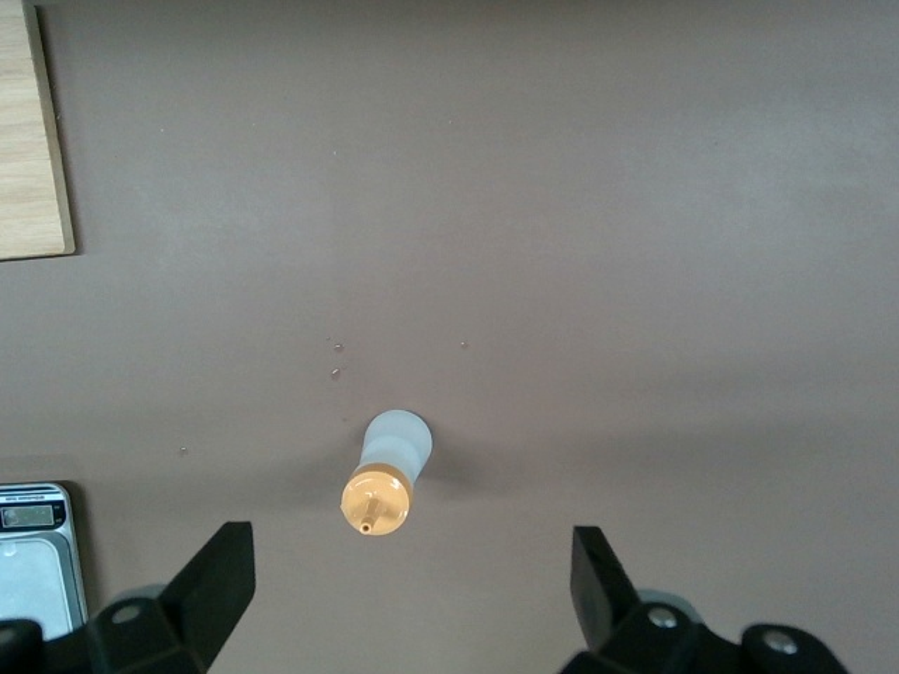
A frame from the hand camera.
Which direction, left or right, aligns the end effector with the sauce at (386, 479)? Pretty sure it's left.
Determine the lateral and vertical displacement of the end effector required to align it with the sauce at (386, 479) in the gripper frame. Move 4 cm to the left and 8 cm down.
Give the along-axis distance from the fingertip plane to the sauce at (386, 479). Roughly 24 cm.
